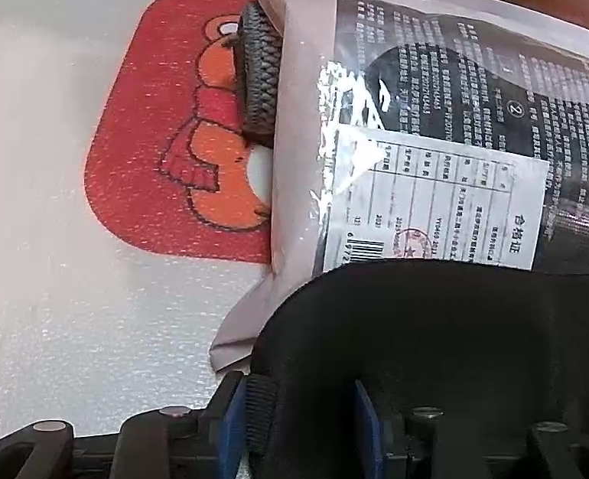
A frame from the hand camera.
Camera-wise, point (457, 143) or point (506, 324), which is closer?
1: point (506, 324)
2: point (457, 143)
Answer: 1
What's the camera depth reading for point (65, 115)?
1: 86.7 centimeters
2: 170.2 centimeters
3: 44.2 centimeters
4: 22.5 centimeters
Answer: 4
Estimate the distance from the camera to point (250, 107).
1: 37.7 centimeters
2: 65.8 centimeters
3: 114.6 centimeters
4: 21.7 centimeters
Answer: 4
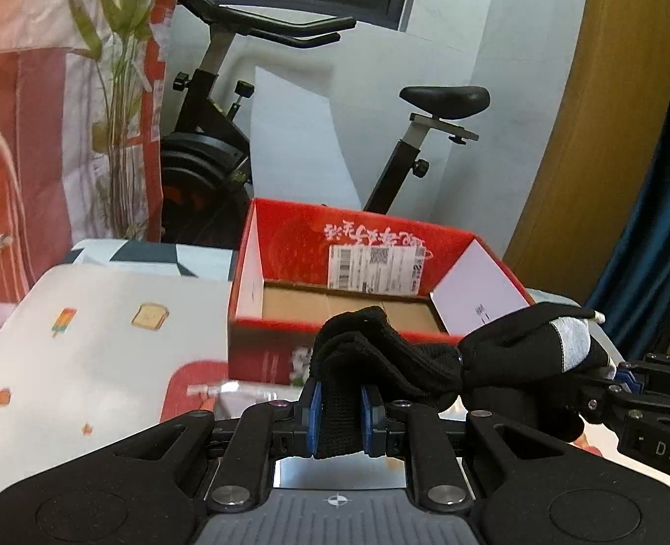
Camera-wise, point (216, 127) or point (539, 378), which is closer?
1: point (539, 378)
2: point (216, 127)
Answer: 1
What's the camera depth reading for point (159, 219)?
1: 86.6 centimeters
2: 161.4 centimeters
3: 46.4 centimeters
Answer: 1
Estimate the distance from the camera to point (308, 309).
1: 79.0 centimeters
2: 133.7 centimeters
3: 27.6 centimeters
4: 46.7 centimeters
Answer: 4
